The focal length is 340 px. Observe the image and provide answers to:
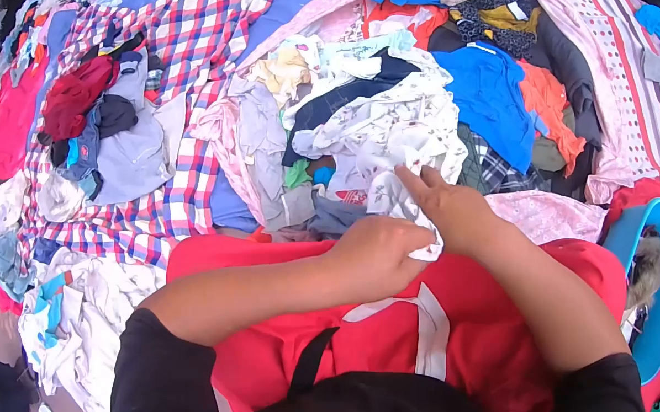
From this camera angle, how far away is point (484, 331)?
0.429 metres

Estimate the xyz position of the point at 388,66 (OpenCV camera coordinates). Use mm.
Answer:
(139, -343, 774)

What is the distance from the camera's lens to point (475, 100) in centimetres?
71.7

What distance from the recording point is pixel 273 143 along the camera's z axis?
3.083 feet

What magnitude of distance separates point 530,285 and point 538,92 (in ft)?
2.058

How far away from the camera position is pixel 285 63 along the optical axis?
91.6 cm

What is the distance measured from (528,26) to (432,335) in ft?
2.862

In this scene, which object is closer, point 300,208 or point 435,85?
point 435,85

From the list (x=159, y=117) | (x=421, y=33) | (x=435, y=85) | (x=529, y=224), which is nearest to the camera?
(x=529, y=224)

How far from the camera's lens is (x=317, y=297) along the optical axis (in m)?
0.329

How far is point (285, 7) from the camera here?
3.542 feet

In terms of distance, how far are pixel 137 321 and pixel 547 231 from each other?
74.3 cm

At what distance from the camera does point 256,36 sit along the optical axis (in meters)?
1.077

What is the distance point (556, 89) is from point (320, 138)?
622 millimetres

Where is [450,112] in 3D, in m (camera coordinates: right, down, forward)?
(0.247, -0.197, 0.656)

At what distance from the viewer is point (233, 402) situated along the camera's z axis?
433 mm

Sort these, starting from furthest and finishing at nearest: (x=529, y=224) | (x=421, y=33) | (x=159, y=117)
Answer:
(x=159, y=117) → (x=421, y=33) → (x=529, y=224)

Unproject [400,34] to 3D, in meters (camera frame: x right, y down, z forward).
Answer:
(0.199, -0.507, 0.891)

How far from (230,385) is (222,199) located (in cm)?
65.6

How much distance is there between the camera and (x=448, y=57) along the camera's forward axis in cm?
80.2

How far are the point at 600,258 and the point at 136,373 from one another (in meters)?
0.568

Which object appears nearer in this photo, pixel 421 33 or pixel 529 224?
pixel 529 224

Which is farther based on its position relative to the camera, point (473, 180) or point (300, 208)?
point (300, 208)
